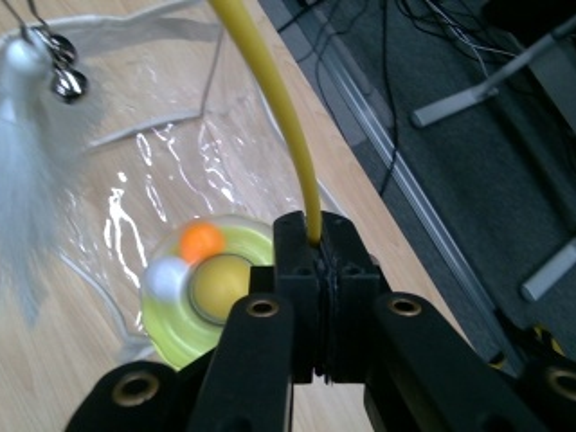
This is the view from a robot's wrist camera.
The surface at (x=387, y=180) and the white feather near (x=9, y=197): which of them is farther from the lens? the surface at (x=387, y=180)
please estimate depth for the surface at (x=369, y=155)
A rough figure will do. roughly 57 inches
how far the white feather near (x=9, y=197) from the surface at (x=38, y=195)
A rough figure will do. roughly 1 inch
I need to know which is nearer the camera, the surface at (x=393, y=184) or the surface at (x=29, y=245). the surface at (x=29, y=245)
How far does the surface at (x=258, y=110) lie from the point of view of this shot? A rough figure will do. roughly 21 inches
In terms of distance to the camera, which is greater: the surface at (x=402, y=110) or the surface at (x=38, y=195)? the surface at (x=402, y=110)
